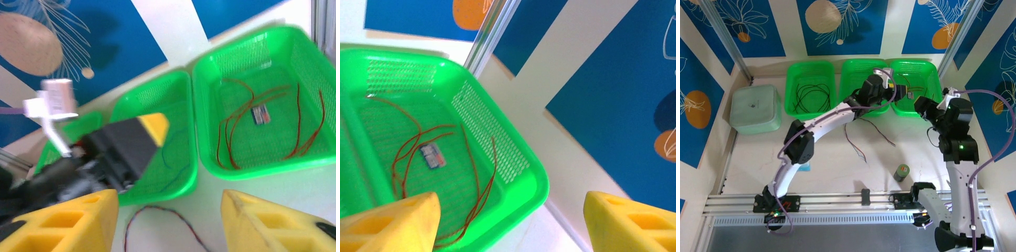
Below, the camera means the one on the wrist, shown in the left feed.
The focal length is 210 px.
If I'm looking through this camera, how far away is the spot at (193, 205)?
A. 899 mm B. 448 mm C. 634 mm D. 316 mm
B.

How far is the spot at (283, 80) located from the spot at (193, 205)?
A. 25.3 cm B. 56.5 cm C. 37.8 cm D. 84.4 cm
C.

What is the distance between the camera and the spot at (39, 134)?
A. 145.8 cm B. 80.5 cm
B.

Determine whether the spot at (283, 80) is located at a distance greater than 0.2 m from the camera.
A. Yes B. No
A.

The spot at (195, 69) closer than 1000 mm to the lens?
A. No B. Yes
B.

